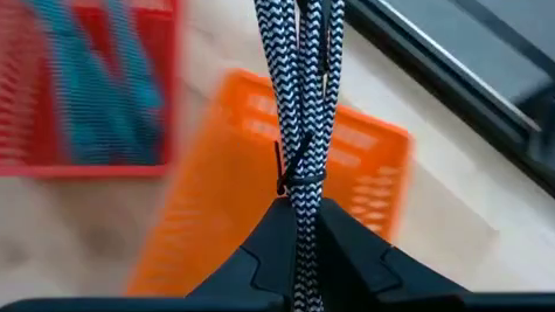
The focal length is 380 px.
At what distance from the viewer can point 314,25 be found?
9.1cm

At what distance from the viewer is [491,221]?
257 mm

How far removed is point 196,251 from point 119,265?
4.8 centimetres

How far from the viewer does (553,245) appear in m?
0.252

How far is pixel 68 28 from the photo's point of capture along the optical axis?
0.687ft

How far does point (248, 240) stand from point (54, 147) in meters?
0.209

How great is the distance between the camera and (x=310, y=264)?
0.091 metres

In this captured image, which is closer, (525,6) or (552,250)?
(552,250)

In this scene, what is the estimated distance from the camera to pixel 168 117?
0.218m

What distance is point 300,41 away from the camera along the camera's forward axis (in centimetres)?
9.3

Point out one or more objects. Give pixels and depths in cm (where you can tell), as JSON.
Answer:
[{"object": "coiled black-and-white braided USB cable", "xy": [300, 53]}, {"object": "coil", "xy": [300, 196], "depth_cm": 9.3}]

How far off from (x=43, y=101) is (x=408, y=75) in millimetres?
256

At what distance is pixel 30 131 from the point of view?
232mm

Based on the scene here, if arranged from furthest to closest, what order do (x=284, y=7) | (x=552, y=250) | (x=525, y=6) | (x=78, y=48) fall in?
(x=525, y=6)
(x=552, y=250)
(x=78, y=48)
(x=284, y=7)

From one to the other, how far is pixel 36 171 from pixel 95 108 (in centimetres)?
5.0

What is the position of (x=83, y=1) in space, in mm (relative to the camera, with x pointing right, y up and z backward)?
(-116, 92, -225)

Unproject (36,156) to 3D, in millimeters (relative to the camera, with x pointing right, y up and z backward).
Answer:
(-150, 0, -234)

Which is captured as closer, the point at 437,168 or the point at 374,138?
the point at 374,138
